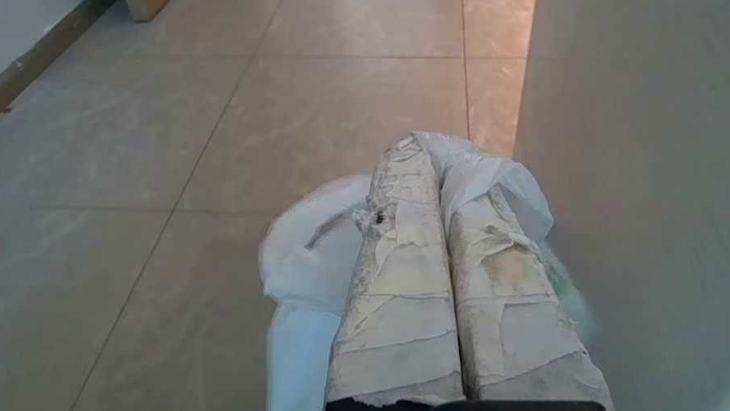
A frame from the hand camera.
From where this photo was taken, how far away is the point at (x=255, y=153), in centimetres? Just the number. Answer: 122.6
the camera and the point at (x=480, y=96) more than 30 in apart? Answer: yes
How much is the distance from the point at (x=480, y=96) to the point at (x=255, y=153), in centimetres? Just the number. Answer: 57.6
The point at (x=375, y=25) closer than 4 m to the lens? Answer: yes
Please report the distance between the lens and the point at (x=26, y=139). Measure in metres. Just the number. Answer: 1.324
